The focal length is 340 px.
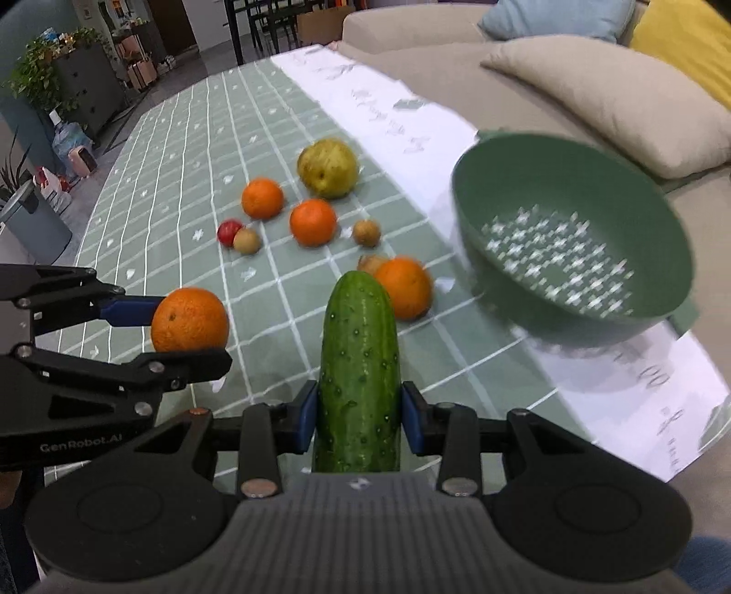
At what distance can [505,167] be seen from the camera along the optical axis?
0.839 ft

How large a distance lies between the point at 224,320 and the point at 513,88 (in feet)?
1.906

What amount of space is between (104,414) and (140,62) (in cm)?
479.8

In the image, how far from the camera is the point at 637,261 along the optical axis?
223mm

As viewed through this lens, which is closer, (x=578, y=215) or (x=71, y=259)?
(x=578, y=215)

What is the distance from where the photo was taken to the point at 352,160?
309mm

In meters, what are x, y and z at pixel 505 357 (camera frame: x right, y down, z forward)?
(0.101, 0.034, 0.225)

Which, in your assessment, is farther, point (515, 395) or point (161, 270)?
point (161, 270)

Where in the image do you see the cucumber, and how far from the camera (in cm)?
[359,366], 12.7 cm

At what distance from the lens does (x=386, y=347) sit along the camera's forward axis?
13.5cm

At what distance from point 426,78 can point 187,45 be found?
540.2 centimetres

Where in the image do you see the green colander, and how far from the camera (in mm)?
(571, 238), 274 mm

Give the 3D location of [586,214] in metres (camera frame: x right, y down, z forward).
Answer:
(0.212, -0.090, 0.264)

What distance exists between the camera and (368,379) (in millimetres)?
124

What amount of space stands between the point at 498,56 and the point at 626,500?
0.684 m

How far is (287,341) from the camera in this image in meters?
0.255

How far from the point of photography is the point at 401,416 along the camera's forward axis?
0.406ft

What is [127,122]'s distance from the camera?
220.9cm

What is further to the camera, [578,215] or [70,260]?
[70,260]

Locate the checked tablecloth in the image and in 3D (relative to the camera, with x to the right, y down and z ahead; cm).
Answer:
(183, 151), at (-31.0, -27.4, 49.3)
